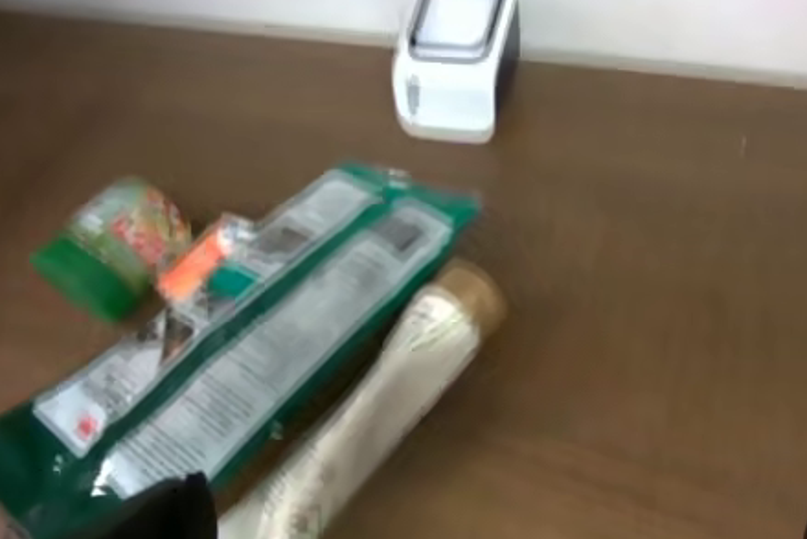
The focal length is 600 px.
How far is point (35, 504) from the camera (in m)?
0.285
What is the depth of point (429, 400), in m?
0.346
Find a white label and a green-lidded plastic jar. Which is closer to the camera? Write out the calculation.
White label: pixel (208, 420), depth ≈ 30.4 cm
Green-lidded plastic jar: pixel (125, 234), depth ≈ 39.9 cm
Comparison: 30.4 < 39.9
Closer to the camera: white label
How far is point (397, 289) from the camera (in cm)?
36.4
